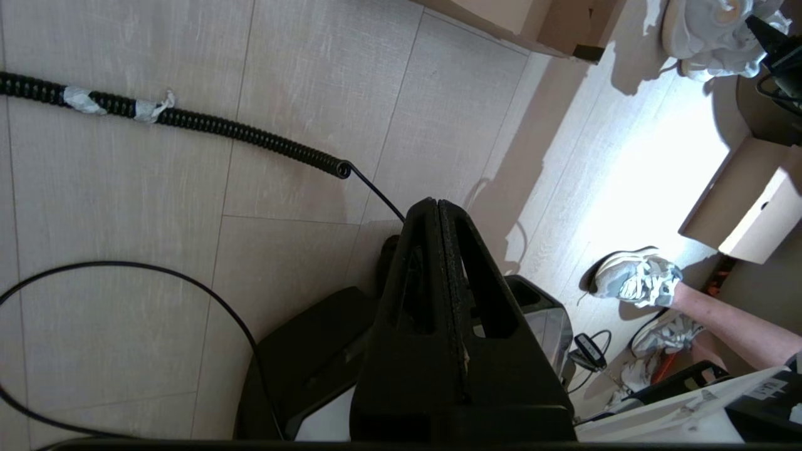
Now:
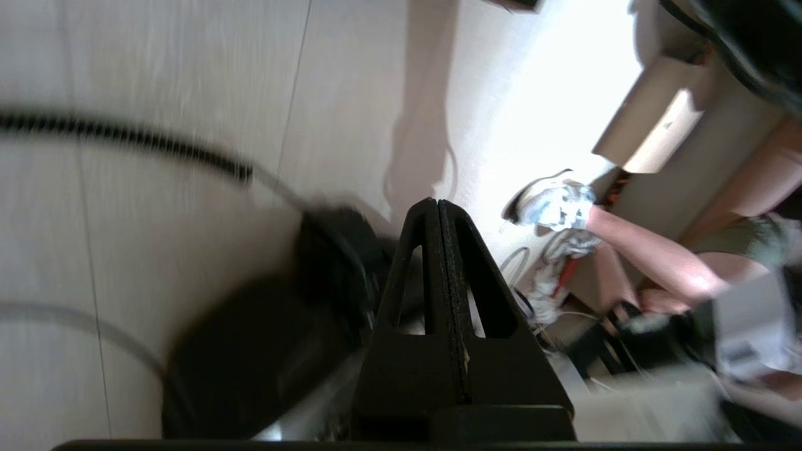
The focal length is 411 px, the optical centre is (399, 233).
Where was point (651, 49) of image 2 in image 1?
[738, 130]
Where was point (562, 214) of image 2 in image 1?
[645, 288]
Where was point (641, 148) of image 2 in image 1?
[737, 228]
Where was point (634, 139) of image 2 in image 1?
[729, 222]
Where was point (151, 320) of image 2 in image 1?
[248, 311]
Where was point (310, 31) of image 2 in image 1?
[407, 81]
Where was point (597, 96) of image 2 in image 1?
[679, 173]
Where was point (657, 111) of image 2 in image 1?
[753, 192]
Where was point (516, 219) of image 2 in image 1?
[594, 290]
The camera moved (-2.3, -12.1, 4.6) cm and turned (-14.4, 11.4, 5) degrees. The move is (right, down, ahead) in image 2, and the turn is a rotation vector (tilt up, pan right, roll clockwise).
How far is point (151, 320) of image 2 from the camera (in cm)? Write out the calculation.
Match in image 1: (248, 311)
Lens distortion: small
Without the rotation = (248, 311) rotated by (14.4, -11.4, -5) degrees = (154, 227)
Disparity in y = 227 − 320 = -93 px
Pixels from centre = 227 − 233 = -6 px
Depth = (focal length × move down − pixels from centre × move ahead) / disparity = (411 × (-12.1) − (-6) × 4.6) / (-93) = (-4973.1 − (-27.6)) / (-93) = -4945.5 / (-93) = 53.2 cm
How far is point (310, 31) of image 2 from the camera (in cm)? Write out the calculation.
Match in image 1: (407, 81)
Lens distortion: small
Without the rotation = (407, 81) rotated by (14.4, -11.4, -5) degrees = (299, -53)
Disparity in y = -53 − 31 = -84 px
Pixels from centre = -53 − 233 = -286 px
Depth = (focal length × move down − pixels from centre × move ahead) / disparity = (411 × (-12.1) − (-286) × 4.6) / (-84) = (-4973.1 − (-1315.6)) / (-84) = -3657.5 / (-84) = 43.5 cm
